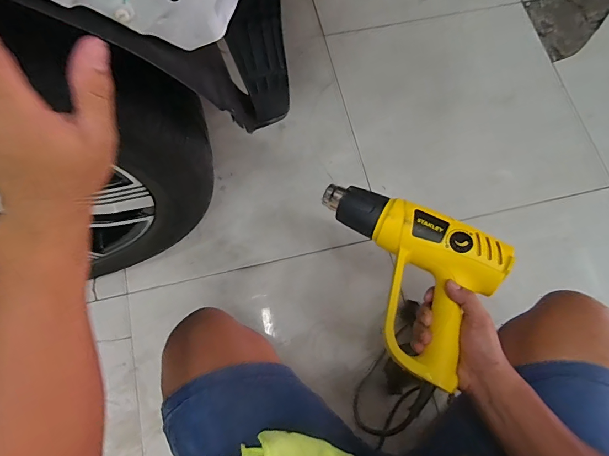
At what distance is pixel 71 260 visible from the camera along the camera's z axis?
0.891 ft

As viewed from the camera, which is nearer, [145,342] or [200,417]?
[200,417]

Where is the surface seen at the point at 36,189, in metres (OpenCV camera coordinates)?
(-0.172, -0.025, 0.243)

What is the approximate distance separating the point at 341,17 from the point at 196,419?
1084 millimetres

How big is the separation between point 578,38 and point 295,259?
1.008 metres

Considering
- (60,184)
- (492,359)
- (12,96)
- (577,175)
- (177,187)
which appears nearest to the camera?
(12,96)

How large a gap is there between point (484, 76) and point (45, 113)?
1.065 meters

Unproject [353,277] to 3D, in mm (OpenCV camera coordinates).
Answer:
(114, 115, 881)

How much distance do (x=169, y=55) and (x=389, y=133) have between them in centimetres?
73.6

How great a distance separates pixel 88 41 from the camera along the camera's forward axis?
0.748ft

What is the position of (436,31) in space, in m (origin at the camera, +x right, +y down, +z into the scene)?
(0.361, -0.537, 1.034)

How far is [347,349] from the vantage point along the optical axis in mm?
836

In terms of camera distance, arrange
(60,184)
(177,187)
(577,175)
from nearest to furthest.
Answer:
(60,184) < (177,187) < (577,175)

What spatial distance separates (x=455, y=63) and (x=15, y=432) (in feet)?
3.773

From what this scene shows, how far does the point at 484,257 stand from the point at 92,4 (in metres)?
0.449

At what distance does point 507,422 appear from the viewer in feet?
1.341

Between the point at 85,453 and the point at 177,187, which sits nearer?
the point at 85,453

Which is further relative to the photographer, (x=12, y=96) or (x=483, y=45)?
(x=483, y=45)

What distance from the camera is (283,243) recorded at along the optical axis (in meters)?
0.906

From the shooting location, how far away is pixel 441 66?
104.9 centimetres

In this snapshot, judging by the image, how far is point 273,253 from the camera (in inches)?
35.47

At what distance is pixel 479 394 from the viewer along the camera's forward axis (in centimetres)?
42.4

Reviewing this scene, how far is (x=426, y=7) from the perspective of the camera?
1127 millimetres
